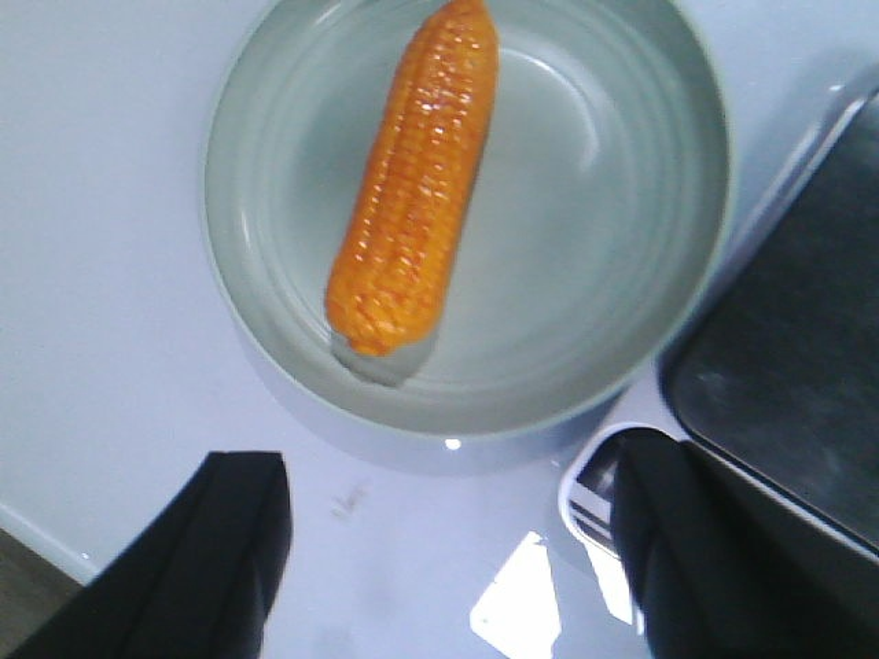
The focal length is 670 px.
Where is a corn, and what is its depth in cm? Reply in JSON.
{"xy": [414, 180], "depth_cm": 23.2}
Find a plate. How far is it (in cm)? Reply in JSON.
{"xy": [591, 275], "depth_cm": 26.4}
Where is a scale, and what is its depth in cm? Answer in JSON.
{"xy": [797, 345], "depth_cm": 22.8}
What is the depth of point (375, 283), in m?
0.23
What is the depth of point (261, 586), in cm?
10.4
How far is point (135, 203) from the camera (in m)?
0.29
